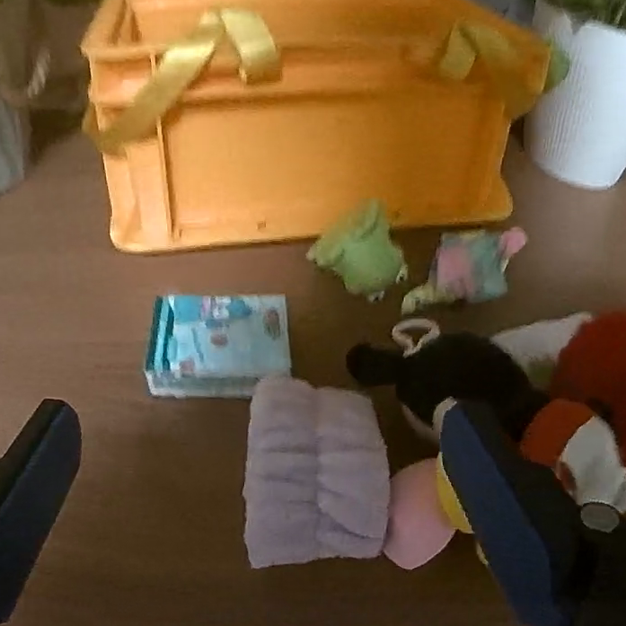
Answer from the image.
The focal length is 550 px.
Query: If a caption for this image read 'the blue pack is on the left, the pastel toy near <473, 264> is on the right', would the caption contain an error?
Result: no
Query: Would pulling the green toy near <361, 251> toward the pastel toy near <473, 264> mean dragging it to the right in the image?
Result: yes
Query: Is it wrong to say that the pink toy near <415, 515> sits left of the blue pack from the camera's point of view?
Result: yes
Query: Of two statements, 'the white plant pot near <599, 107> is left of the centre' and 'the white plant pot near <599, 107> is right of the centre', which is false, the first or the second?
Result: the first
